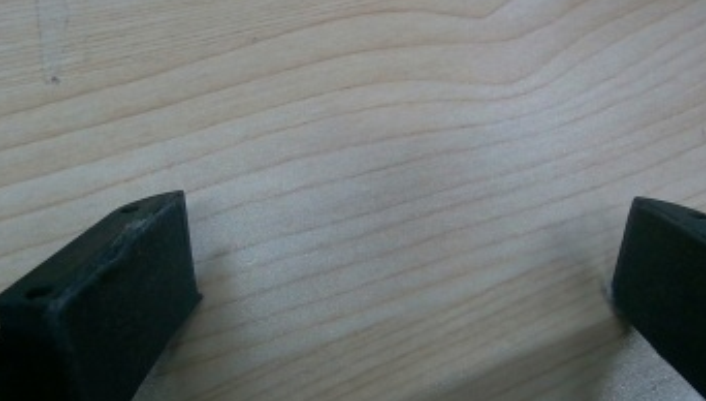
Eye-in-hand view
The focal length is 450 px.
> What's the camera depth reading for the surface at (54,129)?
About 0.116 meters
> Can you estimate how far the surface at (298,220) is from the surface at (9,205)?
About 0.069 meters
> Estimate depth: the surface at (597,13).
About 0.132 meters
> For this image, determine the depth of the surface at (298,220).
About 0.105 meters
> Check whether the distance from the camera to the surface at (46,63) exceeds 0.2 meters. Yes or no?
No
> depth of the surface at (655,137)
About 0.115 meters
> Quick sanity check: the surface at (9,205) more than 0.06 meters out from the camera? Yes or no?
Yes
